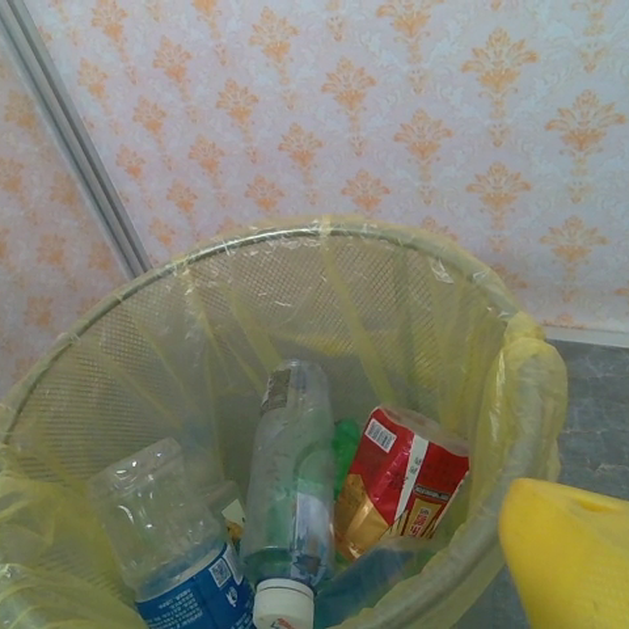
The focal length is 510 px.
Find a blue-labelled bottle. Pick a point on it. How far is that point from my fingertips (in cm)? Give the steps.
Where the fingertips would meet: at (244, 502), depth: about 9.3 cm
Blue-labelled bottle: at (287, 536), depth: about 28.5 cm
Forward = object depth - fingertip depth = 28.5 - 9.3 = 19.2 cm
Right of the fingertips: about 2.5 cm
Down from the fingertips: about 9.1 cm
Total distance = sqrt(forward^2 + right^2 + down^2) = sqrt(19.2^2 + 2.5^2 + 9.1^2) = 21.4 cm
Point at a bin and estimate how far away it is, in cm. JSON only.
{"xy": [408, 321], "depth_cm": 31.8}
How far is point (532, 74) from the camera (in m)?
0.448
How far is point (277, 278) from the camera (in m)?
0.351
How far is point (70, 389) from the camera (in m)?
0.313
